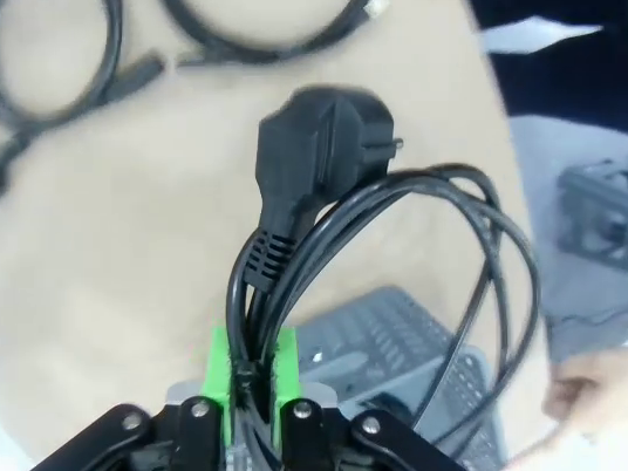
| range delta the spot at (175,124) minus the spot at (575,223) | -1.072 m |
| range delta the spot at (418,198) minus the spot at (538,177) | -0.982 m |
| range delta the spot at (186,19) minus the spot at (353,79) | -0.046 m |
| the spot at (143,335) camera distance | 0.343 m |
